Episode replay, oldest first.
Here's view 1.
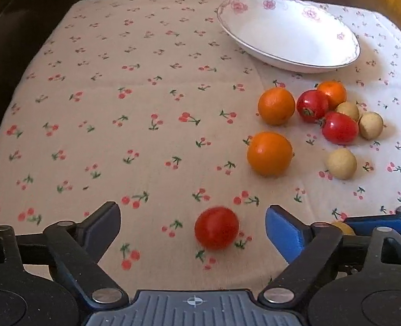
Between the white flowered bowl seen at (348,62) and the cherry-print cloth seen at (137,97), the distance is 9.1 inches.
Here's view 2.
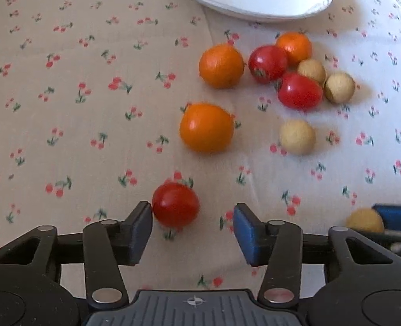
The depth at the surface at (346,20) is 11.1 inches.
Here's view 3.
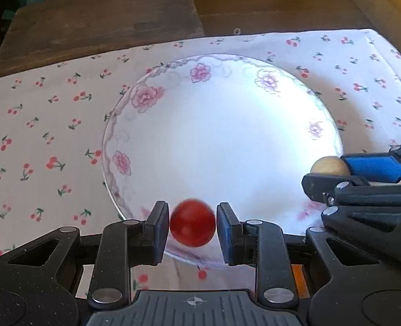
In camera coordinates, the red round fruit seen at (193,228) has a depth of 5.7 inches.
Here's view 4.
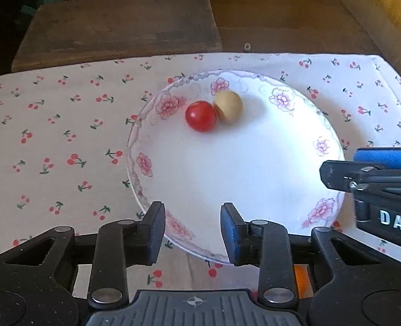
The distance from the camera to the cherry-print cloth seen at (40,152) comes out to 10.1 inches.
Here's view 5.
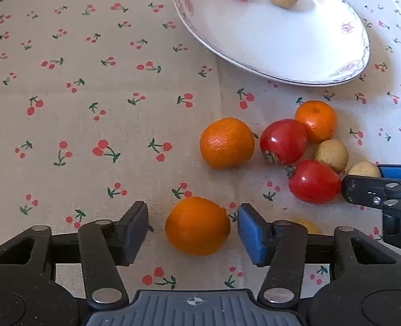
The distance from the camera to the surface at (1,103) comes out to 7.4 inches.
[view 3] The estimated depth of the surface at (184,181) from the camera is 9.0 inches.
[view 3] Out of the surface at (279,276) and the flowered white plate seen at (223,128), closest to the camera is the surface at (279,276).
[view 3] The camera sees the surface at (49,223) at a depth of 8.3 inches.
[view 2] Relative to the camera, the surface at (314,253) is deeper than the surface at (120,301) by 1.4 inches.
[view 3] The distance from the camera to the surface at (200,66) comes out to 10.3 inches.
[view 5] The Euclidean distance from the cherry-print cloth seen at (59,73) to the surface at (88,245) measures 6.8 inches.
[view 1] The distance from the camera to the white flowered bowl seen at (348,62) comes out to 11.1 inches.
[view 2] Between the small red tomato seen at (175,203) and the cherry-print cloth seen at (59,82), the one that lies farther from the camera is the cherry-print cloth.
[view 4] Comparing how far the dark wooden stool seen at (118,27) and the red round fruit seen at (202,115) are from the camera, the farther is the dark wooden stool.
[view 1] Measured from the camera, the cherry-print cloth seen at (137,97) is 10.6 inches away.
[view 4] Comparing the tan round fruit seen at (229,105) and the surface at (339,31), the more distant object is the surface at (339,31).
